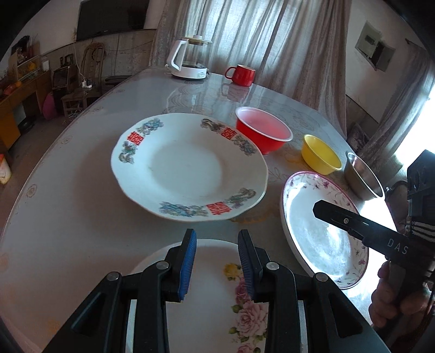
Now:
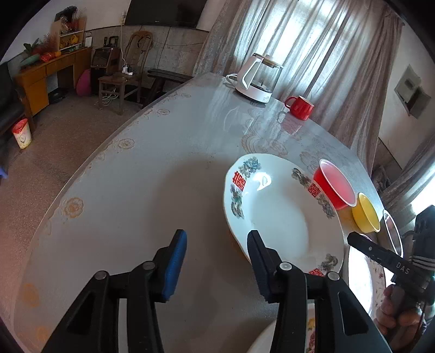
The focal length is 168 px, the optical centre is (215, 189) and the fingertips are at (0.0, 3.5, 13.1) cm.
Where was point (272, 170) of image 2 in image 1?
[177, 125]
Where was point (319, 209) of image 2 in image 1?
[236, 149]
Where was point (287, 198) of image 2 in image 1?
[198, 146]
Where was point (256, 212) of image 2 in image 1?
[158, 161]
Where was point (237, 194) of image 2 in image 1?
[130, 147]
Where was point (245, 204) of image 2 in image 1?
[142, 155]
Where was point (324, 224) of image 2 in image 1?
[242, 162]
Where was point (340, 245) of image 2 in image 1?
[262, 179]
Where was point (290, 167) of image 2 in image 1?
[199, 119]
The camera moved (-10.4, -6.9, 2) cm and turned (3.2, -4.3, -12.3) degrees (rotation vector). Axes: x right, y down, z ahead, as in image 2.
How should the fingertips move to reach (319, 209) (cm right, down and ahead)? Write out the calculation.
Match in image 1: (236, 149)
Lens distortion: too large to triangulate
Depth by eye: about 22.8 cm
Right of the camera: about 16.4 cm
Down from the camera: about 3.2 cm
From the fingertips = (right, down, depth) - fingertips = (16.4, 3.2, 22.8) - (0.0, 3.5, 13.1) = (16.4, -0.3, 9.7) cm
Between the fingers? no
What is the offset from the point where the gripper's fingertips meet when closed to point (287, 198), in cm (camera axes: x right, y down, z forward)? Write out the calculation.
Match in image 1: (198, 146)
Lens distortion: too large to triangulate
Depth by eye: about 23.9 cm
Right of the camera: about 11.0 cm
Down from the camera: about 1.5 cm
From the fingertips = (right, down, depth) - fingertips = (11.0, 1.5, 23.9) - (0.0, 3.5, 13.1) = (11.0, -2.0, 10.8) cm
Between the fingers? no
